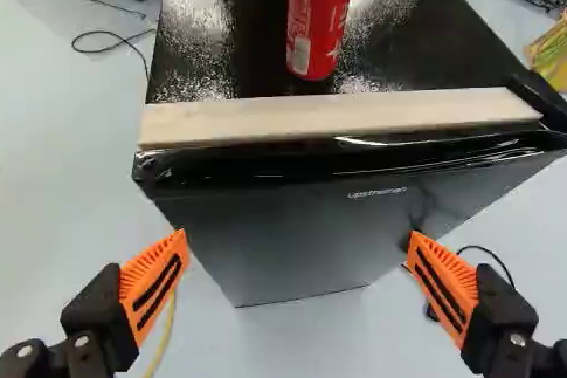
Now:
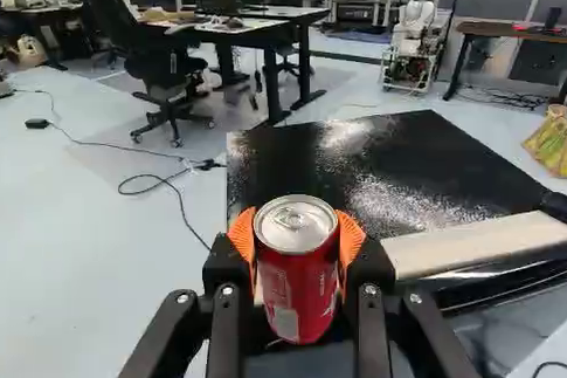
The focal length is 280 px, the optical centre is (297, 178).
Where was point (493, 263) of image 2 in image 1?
[441, 131]
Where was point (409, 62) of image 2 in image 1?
out of view
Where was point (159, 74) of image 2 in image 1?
out of view
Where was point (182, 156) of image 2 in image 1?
[146, 12]
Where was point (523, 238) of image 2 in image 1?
[480, 110]
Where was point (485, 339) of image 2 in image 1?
[414, 207]
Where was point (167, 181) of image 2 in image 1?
[129, 42]
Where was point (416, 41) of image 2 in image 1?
out of view
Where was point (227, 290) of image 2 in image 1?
moved
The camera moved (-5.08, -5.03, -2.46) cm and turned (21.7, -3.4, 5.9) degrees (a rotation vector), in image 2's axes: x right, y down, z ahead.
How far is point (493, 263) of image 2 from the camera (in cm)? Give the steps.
Same point in image 1: (441, 131)
Lens distortion: small
Corrected for the turn = (441, 131) rotated by (-21.7, 3.4, -5.9) degrees = (462, 222)
Disparity in y = 222 - 263 = -41 px
Pixels from centre = 222 - 178 = 44 px
Depth = (focal length * move down - pixels from centre * move ahead) / disparity = (280 * (-5.03) - 44 * (-2.46)) / (-41) = (-1408.4 - (-108.24)) / (-41) = -1300.16 / (-41) = 31.7 cm
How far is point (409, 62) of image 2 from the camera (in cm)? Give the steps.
Same point in image 1: out of view, so can't triangulate
Estimated depth: about 282.3 cm
